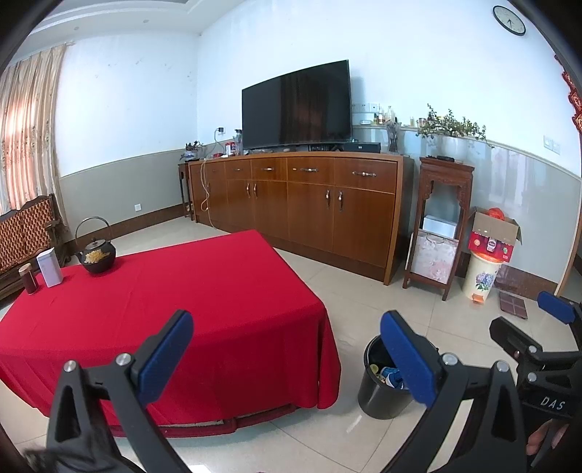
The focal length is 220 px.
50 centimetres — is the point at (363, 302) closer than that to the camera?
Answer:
No
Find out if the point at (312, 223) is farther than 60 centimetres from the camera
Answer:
Yes
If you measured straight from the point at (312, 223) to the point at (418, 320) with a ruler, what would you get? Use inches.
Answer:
36.2
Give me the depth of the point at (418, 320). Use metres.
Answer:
0.943
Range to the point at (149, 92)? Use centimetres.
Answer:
200.9
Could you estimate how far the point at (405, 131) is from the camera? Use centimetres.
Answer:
121.7
